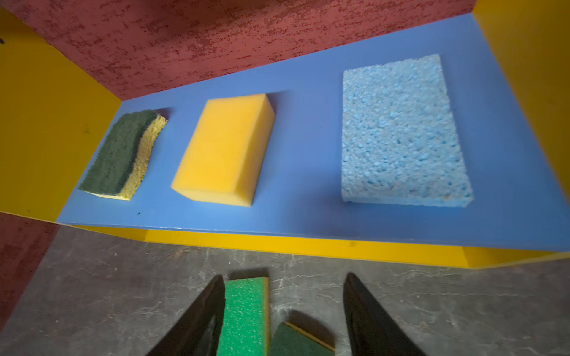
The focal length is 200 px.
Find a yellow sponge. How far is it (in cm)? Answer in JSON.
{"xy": [222, 147], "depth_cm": 17.8}
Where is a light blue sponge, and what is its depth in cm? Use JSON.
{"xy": [398, 132], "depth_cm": 15.2}
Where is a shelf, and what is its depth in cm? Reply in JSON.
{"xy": [308, 190], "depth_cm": 16.8}
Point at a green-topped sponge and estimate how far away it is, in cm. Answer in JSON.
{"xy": [245, 308], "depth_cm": 26.1}
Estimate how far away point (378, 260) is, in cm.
24.6
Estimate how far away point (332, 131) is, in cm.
18.5
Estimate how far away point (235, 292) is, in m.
0.27
